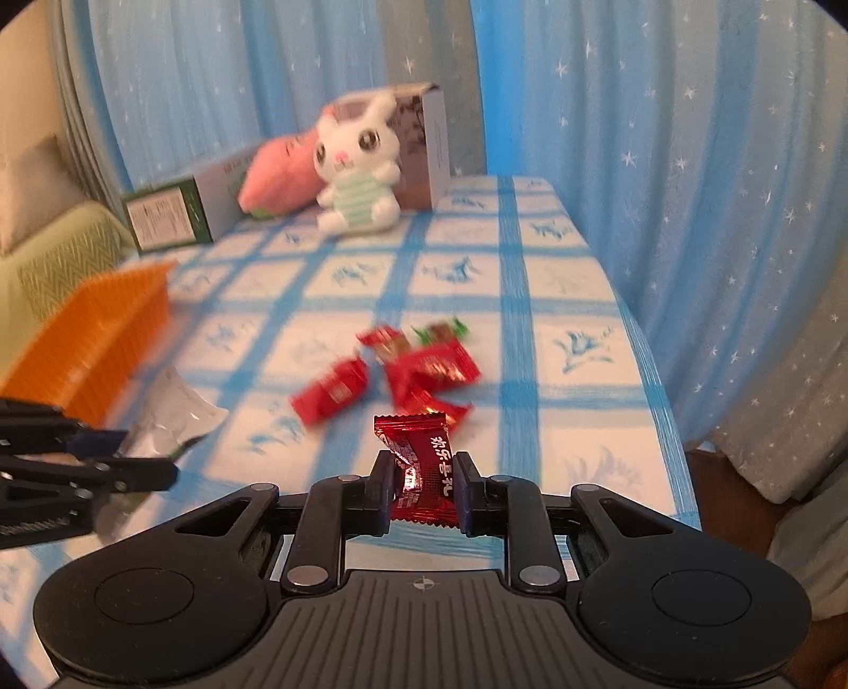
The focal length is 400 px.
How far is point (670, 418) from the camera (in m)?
0.253
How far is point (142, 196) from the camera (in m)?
0.513
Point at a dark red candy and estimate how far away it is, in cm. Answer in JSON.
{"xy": [418, 461], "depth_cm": 14.1}
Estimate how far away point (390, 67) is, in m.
0.559
